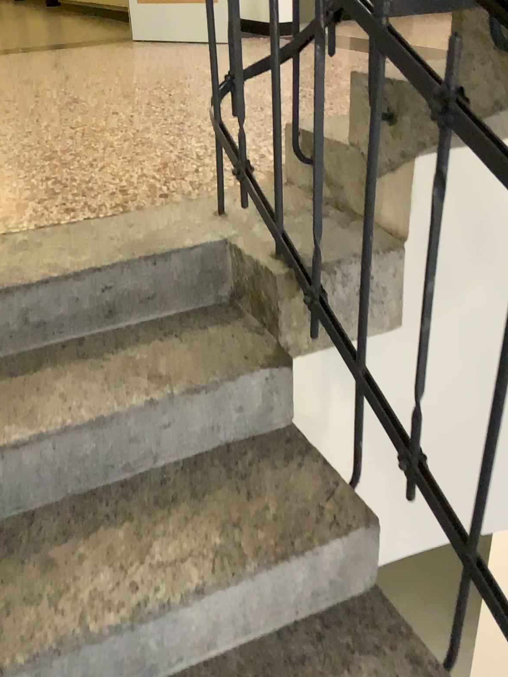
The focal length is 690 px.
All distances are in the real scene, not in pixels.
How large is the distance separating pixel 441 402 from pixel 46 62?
3.64 metres

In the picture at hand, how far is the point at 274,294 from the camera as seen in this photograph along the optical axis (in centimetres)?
138

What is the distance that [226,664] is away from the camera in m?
1.14

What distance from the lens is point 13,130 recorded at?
8.53 feet

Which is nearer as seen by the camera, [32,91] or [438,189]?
[438,189]

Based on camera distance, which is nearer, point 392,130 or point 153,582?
point 153,582

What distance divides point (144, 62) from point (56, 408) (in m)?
3.36

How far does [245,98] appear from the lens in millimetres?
2142

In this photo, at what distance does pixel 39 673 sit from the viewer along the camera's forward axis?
39.3 inches

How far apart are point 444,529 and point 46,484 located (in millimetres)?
666

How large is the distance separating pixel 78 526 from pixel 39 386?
276 millimetres

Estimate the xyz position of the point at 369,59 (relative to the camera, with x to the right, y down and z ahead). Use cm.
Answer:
(16, -39, 95)

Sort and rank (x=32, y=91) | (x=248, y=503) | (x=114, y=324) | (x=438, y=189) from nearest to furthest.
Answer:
(x=438, y=189)
(x=248, y=503)
(x=114, y=324)
(x=32, y=91)

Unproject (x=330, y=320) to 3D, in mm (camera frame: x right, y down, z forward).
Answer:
(130, -31, 1183)

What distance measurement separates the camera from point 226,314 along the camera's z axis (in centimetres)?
152

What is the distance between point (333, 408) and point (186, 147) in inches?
45.3

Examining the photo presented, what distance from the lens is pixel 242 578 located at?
110cm

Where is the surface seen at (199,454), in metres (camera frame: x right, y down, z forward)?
(-0.10, 0.22, 1.34)

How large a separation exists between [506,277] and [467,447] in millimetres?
471

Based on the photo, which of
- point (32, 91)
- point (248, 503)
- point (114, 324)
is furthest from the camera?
point (32, 91)

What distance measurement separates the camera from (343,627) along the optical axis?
3.89 feet

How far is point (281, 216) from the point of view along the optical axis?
5.27ft

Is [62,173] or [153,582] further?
[62,173]
